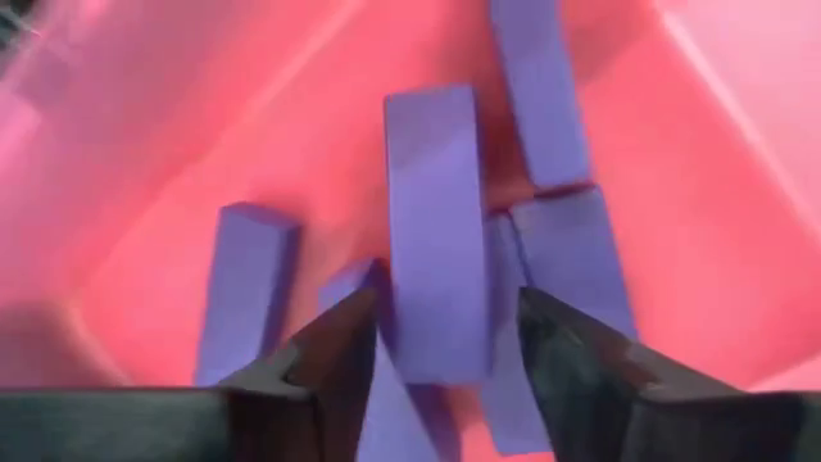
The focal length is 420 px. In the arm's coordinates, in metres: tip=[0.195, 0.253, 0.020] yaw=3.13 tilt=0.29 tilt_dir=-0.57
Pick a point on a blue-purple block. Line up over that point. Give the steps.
Blue-purple block: at (434, 231)
Going straight down, the gripper lands at: (451, 306)
Gap right in the image ≈ -0.003 m
Gap up in the image ≈ 0.021 m
Image right, in the arm's axes = (cos(yaw), sin(yaw)) = (cos(3.13), sin(3.13)) = (-1.000, 0.012)
Image up, in the arm's axes = (-sin(yaw), cos(yaw)) = (-0.012, -1.000)
Move = gap right × image right + gap up × image up = -0.003 × (-1.000, 0.012) + 0.021 × (-0.012, -1.000) = (0.003, -0.021) m
Target = tip + move = (0.195, 0.253) + (0.003, -0.021) = (0.198, 0.232) m
Distance to move = √(0.003² + (-0.021)²) = 0.021 m
Lined up already (within 0.02 m)? 0.021 ≥ 0.02, so no
